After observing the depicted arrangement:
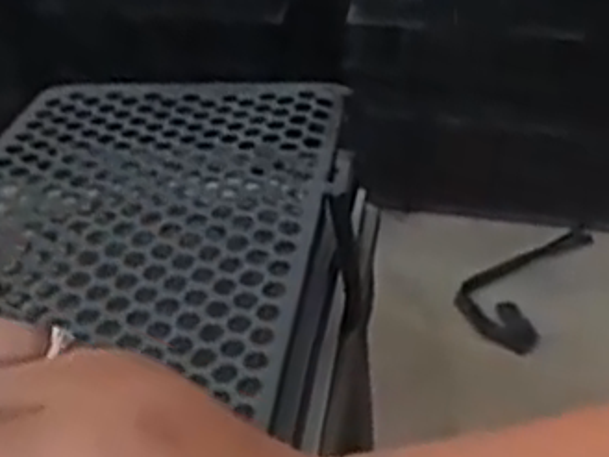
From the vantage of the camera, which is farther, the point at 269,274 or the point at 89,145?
the point at 89,145

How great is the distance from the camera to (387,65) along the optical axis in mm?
1270

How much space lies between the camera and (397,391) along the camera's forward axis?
3.879 ft

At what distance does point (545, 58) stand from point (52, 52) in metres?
0.540

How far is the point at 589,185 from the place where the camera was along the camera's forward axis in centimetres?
129.5

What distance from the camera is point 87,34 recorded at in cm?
129.3

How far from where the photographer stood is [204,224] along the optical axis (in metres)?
0.439

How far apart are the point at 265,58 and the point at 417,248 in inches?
10.49

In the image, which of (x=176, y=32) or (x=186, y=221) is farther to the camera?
(x=176, y=32)

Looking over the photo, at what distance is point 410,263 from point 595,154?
239 millimetres

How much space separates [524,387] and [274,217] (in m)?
0.798

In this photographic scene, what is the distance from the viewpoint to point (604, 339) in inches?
47.20

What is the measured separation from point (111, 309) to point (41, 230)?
55 millimetres

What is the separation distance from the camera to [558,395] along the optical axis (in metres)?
1.177

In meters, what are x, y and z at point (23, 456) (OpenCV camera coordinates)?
(-0.058, 0.047, 0.243)

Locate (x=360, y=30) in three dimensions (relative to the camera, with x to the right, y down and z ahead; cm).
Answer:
(6.0, -21.2, 125.0)

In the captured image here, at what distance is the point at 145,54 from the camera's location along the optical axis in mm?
1289

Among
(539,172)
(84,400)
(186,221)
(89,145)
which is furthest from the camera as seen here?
(539,172)

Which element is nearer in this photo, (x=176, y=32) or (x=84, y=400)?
(x=84, y=400)

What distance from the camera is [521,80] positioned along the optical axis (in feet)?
4.049

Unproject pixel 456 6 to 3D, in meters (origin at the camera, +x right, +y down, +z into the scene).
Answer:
(0.156, -0.228, 1.193)

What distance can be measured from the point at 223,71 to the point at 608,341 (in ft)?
1.650

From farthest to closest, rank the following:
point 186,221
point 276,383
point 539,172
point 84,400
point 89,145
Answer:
point 539,172 > point 89,145 > point 186,221 > point 276,383 > point 84,400
